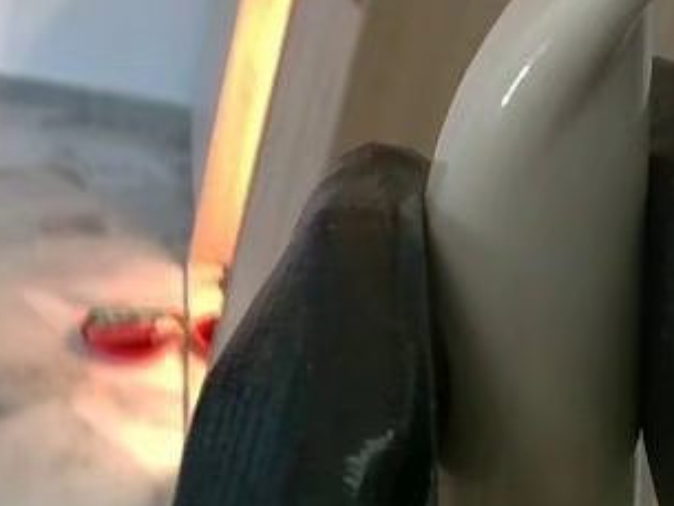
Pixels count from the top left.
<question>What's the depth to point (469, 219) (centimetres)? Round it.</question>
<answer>7 cm.</answer>
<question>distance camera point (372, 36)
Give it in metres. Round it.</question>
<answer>0.67 m.</answer>
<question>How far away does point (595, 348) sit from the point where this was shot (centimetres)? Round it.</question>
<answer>7 cm.</answer>
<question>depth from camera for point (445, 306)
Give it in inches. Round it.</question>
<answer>3 in.</answer>
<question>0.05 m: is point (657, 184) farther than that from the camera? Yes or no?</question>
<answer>Yes.</answer>
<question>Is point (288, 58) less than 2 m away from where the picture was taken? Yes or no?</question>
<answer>Yes.</answer>
